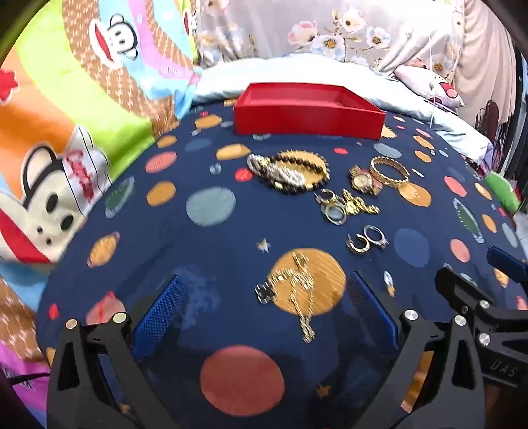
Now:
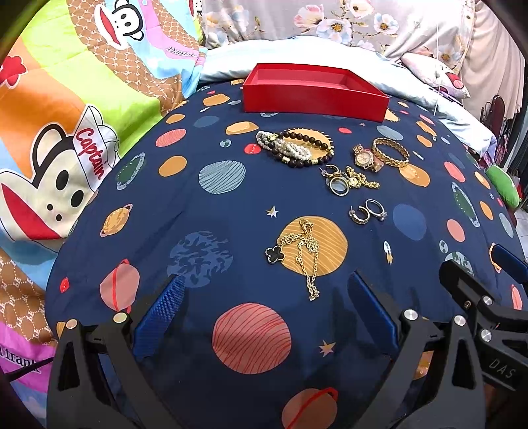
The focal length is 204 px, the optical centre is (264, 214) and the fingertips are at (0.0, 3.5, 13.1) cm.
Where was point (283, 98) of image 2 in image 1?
[276, 119]
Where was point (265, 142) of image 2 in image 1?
[257, 167]
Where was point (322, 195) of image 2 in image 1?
[318, 224]
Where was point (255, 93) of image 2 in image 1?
[247, 114]
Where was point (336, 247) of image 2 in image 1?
[333, 282]
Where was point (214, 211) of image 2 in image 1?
[202, 244]
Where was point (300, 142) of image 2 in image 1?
[293, 166]
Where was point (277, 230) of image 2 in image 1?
[269, 265]
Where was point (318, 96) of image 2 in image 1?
[312, 115]
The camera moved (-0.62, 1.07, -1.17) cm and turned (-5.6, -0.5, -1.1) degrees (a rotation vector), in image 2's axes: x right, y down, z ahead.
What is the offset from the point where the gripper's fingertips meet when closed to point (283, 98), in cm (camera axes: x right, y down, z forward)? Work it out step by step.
In image 1: (276, 119)
Lens distortion: too large to triangulate
Depth by eye ≈ 27.7 cm
Right of the camera ≈ 2.9 cm
Down from the camera ≈ -17.9 cm
From the fingertips = (right, down, depth) − fingertips = (2.9, -17.9, 27.7) − (0.0, 3.5, 13.1) = (2.9, -21.4, 14.6) cm
Between the fingers? no
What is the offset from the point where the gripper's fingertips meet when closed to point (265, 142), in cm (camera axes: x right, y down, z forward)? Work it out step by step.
In image 1: (257, 167)
Lens distortion: small
Corrected for the turn = (257, 167) rotated by (5.6, 0.5, 1.1) degrees = (260, 145)
Parallax in x = 260 − 265 = -5 px, too small to triangulate
Depth by eye ≈ 22.7 cm
Right of the camera ≈ 0.1 cm
Down from the camera ≈ -8.4 cm
From the fingertips = (right, down, depth) − fingertips = (0.1, -8.4, 22.7) − (0.0, 3.5, 13.1) = (0.1, -11.9, 9.6) cm
Between the fingers? no
